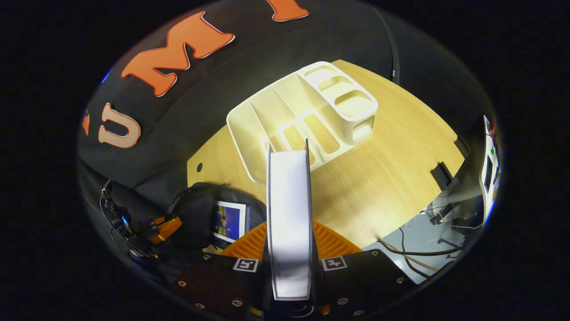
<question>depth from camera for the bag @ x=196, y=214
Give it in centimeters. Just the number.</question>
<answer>32.1</answer>
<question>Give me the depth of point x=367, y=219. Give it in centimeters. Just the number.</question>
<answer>27.5</answer>
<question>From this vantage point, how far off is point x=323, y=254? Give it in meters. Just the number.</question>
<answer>0.077</answer>
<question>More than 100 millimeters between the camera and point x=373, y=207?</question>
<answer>Yes.</answer>
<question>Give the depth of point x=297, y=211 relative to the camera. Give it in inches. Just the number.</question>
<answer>4.0</answer>
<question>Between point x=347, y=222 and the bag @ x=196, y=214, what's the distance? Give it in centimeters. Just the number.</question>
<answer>39.9</answer>
